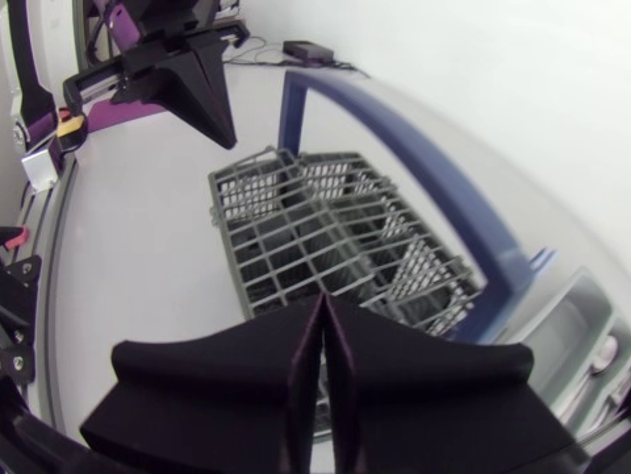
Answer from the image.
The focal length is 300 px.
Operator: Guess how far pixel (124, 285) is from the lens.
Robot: about 0.287 metres
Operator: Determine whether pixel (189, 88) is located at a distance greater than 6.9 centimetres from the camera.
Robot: yes
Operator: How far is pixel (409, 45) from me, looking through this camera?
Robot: about 0.734 metres
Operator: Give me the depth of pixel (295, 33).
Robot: about 1.276 metres
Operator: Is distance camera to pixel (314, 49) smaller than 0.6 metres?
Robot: no
